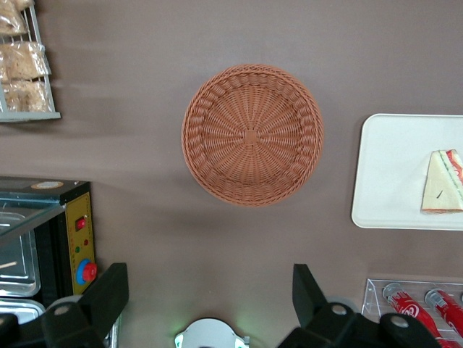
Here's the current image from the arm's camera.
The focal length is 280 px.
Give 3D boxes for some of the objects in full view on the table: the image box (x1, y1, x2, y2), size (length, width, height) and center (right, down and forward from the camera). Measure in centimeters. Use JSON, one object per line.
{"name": "round brown wicker basket", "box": [182, 65, 323, 207], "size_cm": [28.3, 28.3, 6.0], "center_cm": [4.3, -7.8, 60.8]}

